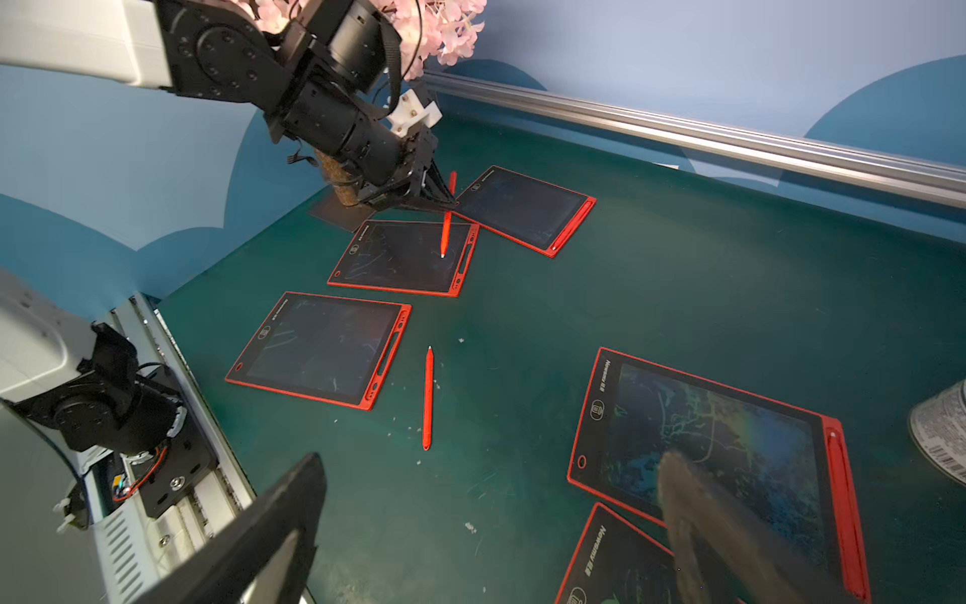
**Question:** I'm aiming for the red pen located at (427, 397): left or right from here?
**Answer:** left

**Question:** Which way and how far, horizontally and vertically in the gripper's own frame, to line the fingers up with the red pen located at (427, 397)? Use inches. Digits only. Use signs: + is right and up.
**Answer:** [-2.7, -8.1]

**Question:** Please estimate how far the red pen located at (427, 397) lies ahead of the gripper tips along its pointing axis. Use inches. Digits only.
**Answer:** 9.4

